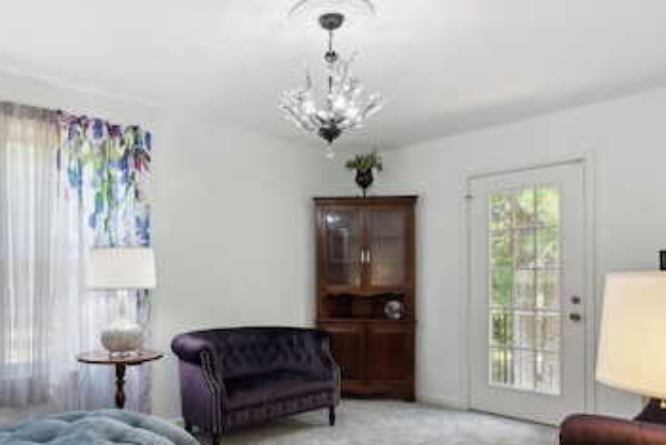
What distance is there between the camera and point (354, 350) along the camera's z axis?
5.11 metres

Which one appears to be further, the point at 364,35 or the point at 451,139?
the point at 451,139

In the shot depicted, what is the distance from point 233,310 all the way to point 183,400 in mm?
1020

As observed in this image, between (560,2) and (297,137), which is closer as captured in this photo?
(560,2)

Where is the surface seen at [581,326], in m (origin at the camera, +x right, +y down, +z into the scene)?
(1.88, 0.82, 4.27)

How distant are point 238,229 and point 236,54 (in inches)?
71.8

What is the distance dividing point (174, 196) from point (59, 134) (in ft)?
3.19

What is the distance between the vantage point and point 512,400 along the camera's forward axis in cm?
456

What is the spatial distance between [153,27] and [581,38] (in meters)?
2.30

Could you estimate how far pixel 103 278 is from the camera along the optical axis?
10.4 ft

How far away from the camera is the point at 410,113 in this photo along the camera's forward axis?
14.6ft

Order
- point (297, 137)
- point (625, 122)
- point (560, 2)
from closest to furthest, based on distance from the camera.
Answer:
point (560, 2)
point (625, 122)
point (297, 137)

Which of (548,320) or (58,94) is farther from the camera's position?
(548,320)

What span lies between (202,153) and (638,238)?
3.34 m

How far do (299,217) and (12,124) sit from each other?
269cm

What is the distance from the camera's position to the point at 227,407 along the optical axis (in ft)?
11.3

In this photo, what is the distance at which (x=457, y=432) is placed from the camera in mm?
4062

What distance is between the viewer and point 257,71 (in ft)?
11.4

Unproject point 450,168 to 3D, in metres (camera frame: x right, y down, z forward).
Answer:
(1.04, -0.47, 5.16)

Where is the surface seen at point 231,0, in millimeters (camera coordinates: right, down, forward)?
(-488, -1015, 2583)

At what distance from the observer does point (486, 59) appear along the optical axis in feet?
11.3

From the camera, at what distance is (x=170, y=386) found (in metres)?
3.98

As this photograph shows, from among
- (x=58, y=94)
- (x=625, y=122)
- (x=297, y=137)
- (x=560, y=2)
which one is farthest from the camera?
(x=297, y=137)
